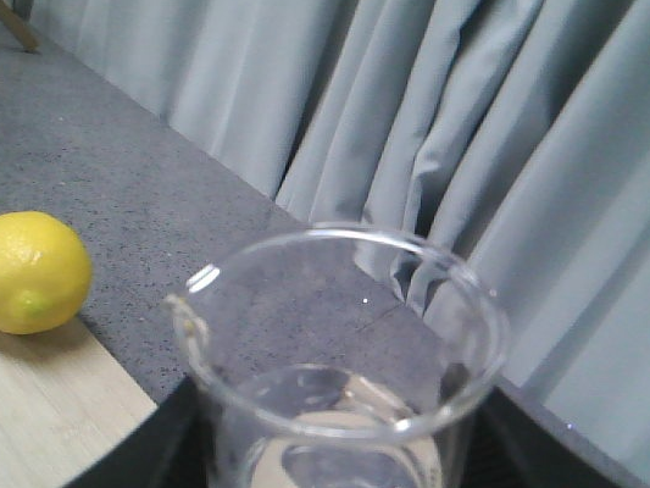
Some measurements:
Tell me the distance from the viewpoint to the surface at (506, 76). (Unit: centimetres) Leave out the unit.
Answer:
50.9
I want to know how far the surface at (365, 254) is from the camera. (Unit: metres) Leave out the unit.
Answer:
0.110
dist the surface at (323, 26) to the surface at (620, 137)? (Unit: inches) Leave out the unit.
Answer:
12.2
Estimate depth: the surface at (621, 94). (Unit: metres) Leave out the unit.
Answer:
0.470
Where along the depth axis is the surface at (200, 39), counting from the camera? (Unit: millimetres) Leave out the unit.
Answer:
733
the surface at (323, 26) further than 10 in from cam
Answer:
Yes
